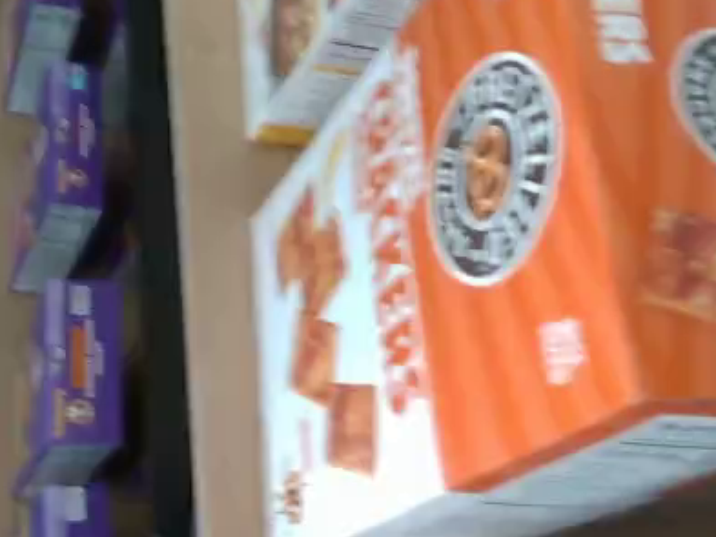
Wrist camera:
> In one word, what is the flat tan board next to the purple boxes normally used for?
Storage
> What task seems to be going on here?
Handling boxes on shelves
> Measure the straight-line distance from the spot at pixel (x=37, y=468) to the orange box at pixel (x=603, y=221). (in millimeters) Reply in plain English.
749 mm
> depth of the spot at pixel (x=37, y=468)
(in millimeters) Reply in plain English.
Looks like 885 mm.
> i need the depth for the spot at pixel (x=144, y=505)
(in millimeters) Reply in plain English.
Around 991 mm.
> So how far away from us is the orange box at pixel (x=603, y=221) in this picture? (in millimeters) Reply in plain English.
It's 226 mm away.
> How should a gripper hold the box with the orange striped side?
Grip it gently by its sides so the thin cardboard doesn't get crushed.
